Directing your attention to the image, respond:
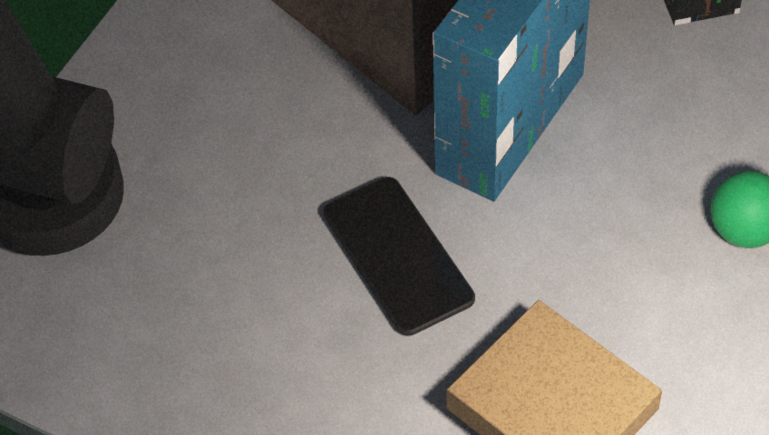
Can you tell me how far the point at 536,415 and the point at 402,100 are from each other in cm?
36.3

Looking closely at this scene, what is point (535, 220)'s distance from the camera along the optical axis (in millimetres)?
1653

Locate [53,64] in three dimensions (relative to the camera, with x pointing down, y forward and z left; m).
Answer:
(-0.221, 2.703, 0.478)

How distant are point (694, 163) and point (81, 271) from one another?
1.820ft

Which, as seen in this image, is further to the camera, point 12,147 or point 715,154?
point 715,154

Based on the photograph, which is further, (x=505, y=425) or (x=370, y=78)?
(x=370, y=78)

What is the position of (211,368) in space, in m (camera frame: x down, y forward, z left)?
(0.127, 1.577, 0.146)

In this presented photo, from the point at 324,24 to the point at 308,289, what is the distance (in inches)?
10.95

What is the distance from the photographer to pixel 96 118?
5.229 ft

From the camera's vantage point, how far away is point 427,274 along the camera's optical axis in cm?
161.4

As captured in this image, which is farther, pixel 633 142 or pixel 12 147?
pixel 633 142

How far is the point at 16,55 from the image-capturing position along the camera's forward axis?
144.6cm

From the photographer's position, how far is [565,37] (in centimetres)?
164.1

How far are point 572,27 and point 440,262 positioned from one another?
0.784 ft

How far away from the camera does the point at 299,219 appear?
166.1cm

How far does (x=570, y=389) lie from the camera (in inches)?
59.69

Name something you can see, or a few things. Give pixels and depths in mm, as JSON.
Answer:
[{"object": "box", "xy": [551, 383], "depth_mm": 1520}]

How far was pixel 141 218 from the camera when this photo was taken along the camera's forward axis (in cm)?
166.7
